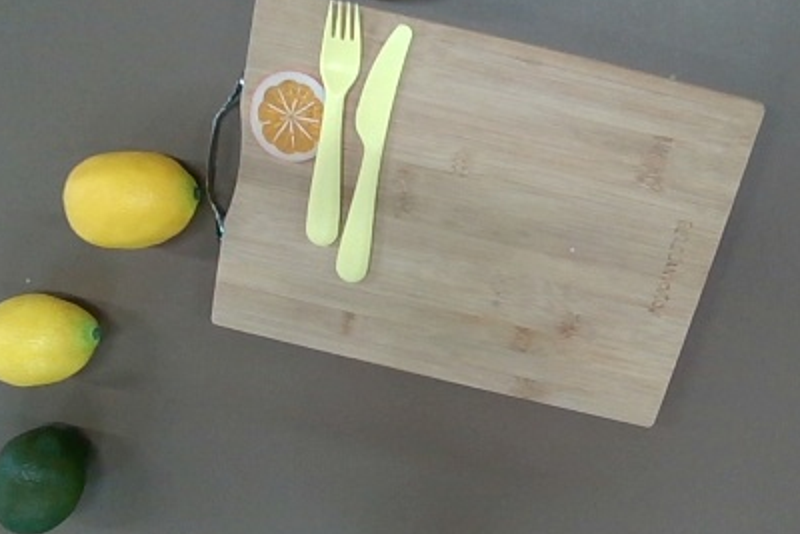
Operator: in the frame, does the orange at pixel (287,103) sit left or right of the wooden cutting board at pixel (559,191)? Return JSON.
Robot: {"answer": "left"}
Operator: The orange at pixel (287,103) wider than 1.9 cm? Return JSON.
Robot: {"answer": true}
Operator: To be placed on the orange at pixel (287,103), does the wooden cutting board at pixel (559,191) have to go down or up in the frame? Return JSON.
Robot: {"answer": "up"}
